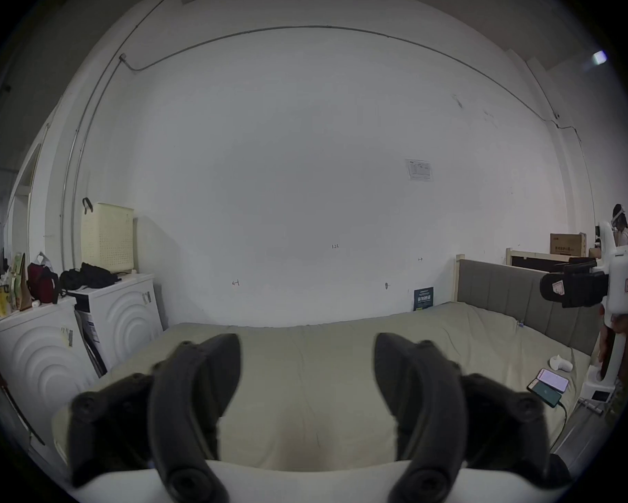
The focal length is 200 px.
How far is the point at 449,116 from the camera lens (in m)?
1.183

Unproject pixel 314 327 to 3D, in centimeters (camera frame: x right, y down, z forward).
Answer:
(0.1, 45.2, 111.4)

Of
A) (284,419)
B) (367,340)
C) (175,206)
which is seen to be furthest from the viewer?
(175,206)

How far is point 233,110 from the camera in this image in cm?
110.7

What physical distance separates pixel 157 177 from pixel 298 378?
5.255ft

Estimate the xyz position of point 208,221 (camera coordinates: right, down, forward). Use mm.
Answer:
(-687, -198, 1150)

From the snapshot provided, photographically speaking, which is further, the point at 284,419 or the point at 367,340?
the point at 367,340

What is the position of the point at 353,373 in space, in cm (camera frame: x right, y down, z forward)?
(15.4, 46.3, 64.3)

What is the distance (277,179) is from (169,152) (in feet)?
3.010

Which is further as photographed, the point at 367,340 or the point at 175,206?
the point at 175,206

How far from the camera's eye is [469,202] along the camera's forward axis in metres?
1.248

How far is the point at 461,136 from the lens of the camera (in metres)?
1.201

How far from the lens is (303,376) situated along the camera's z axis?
2.116 ft

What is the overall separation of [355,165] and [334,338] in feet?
3.454

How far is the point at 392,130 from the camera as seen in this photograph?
1.176m

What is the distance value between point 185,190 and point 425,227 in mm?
1704

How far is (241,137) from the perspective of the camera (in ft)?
3.698

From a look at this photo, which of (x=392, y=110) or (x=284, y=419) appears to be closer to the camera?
(x=284, y=419)

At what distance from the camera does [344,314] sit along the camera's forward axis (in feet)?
4.041

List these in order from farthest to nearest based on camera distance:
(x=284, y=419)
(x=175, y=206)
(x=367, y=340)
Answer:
(x=175, y=206)
(x=367, y=340)
(x=284, y=419)

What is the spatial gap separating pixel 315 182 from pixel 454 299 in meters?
1.343

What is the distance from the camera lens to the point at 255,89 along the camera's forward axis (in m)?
1.103

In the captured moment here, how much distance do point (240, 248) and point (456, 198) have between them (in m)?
1.633
